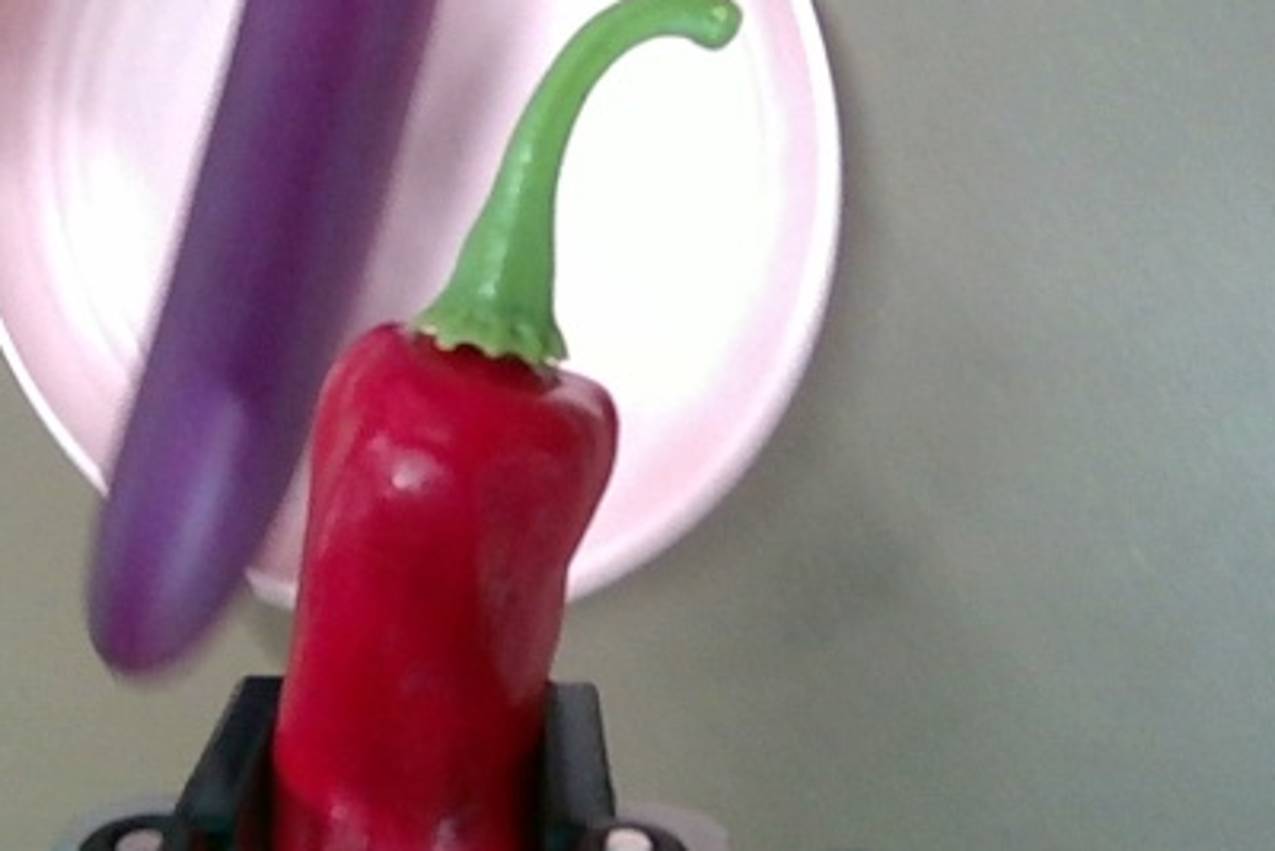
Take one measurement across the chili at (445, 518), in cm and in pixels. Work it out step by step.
True size ≈ 3.0 cm
Opposite edges: (312, 491), (578, 546)
Size in the image = √((578 - 312)² + (546 - 491)²) = 272 px
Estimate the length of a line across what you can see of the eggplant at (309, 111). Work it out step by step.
True size ≈ 3.6 cm
Opposite edges: (220, 88), (399, 134)
Size in the image = √((399 - 220)² + (134 - 88)²) = 185 px
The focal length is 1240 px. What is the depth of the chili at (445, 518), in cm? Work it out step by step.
Distance = focal length × true size / size in the image = 1240 × 3.0 / 272 = 13.7 cm
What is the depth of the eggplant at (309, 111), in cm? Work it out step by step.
Distance = focal length × true size / size in the image = 1240 × 3.6 / 185 = 24.1 cm
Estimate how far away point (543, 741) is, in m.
0.143
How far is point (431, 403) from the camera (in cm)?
13.2
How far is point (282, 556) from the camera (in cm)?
28.8
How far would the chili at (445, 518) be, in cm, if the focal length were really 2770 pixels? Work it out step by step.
Distance = focal length × true size / size in the image = 2770 × 3.0 / 272 = 30.6 cm
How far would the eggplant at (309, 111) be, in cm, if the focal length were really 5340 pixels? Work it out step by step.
Distance = focal length × true size / size in the image = 5340 × 3.6 / 185 = 103.9 cm
